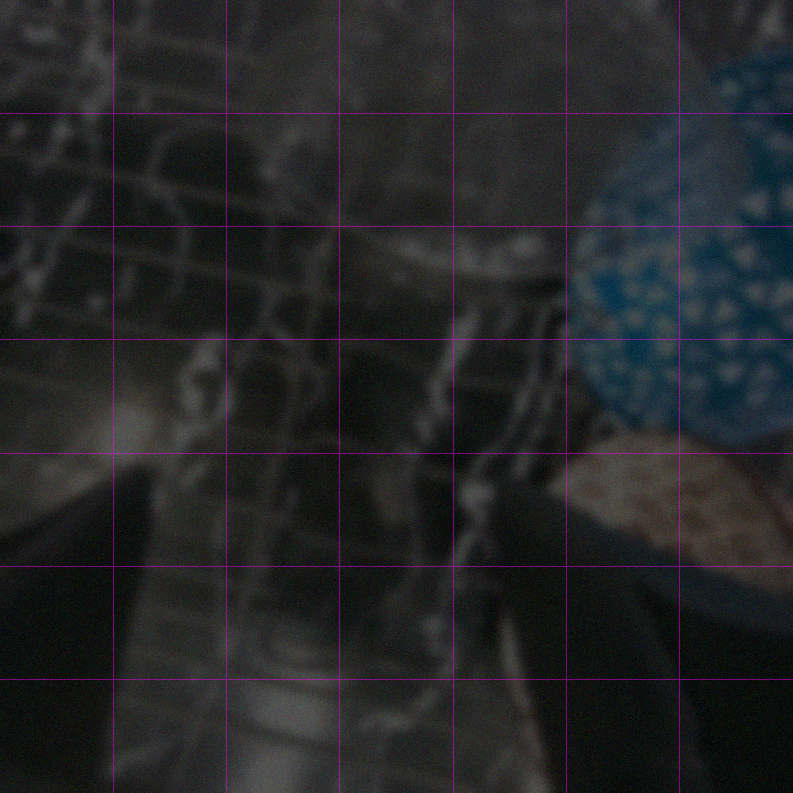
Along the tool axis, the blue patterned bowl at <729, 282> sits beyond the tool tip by 4.2 inches.
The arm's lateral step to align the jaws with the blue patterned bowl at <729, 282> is 6.1 inches to the right.
